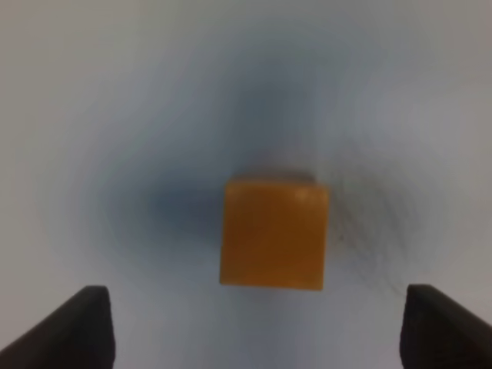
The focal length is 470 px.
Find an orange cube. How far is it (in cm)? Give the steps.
Pixel: (272, 234)
Edge pixels: (223, 225), (327, 232)
Span in the image = sqrt((327 - 223)^2 + (232 - 225)^2) = 104 px
Physical span ≈ 4.3 cm
Depth = focal length * physical span / span in the image = 470 * 4.3 / 104 = 19.4 cm
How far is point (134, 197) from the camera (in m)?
0.23
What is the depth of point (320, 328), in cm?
23.3
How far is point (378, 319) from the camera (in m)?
0.23
